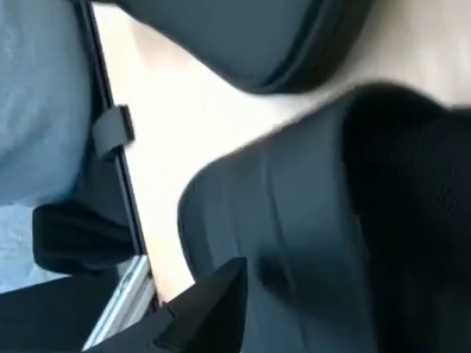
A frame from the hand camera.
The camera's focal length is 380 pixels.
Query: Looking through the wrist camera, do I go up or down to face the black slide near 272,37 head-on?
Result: Up
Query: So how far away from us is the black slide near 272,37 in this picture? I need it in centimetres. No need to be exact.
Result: 14 cm
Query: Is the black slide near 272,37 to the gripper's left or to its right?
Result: Left
